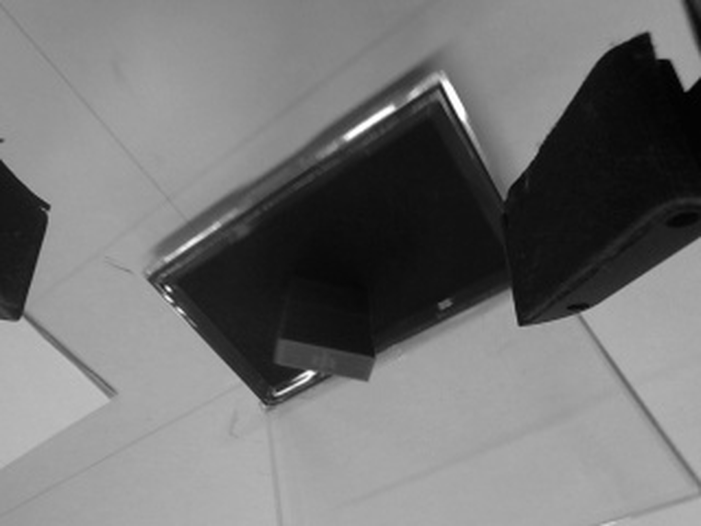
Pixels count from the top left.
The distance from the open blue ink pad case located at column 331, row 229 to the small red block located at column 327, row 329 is 3.9cm.
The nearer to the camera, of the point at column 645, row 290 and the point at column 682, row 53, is the point at column 682, row 53.
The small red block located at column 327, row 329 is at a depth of 16.2cm.
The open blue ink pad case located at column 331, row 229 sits 17.9cm from the camera.
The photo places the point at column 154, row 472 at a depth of 26.1cm.
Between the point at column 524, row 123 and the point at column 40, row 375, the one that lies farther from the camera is the point at column 40, row 375.
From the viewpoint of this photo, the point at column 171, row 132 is 17.4cm away.
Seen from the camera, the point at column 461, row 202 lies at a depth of 17.6cm.
